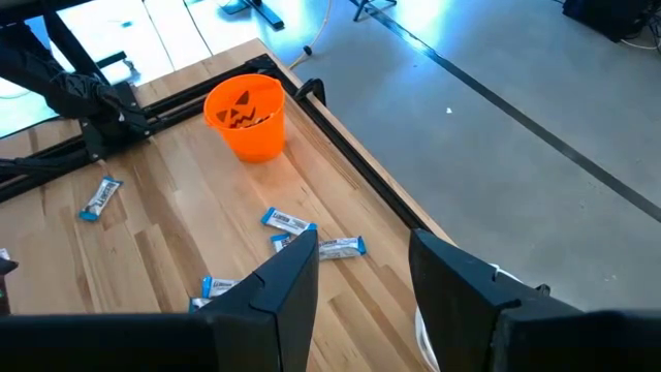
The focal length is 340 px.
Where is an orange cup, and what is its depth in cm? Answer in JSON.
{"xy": [244, 102], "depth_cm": 68.4}
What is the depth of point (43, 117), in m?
0.779
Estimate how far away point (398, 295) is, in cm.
51.8
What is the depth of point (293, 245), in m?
0.092
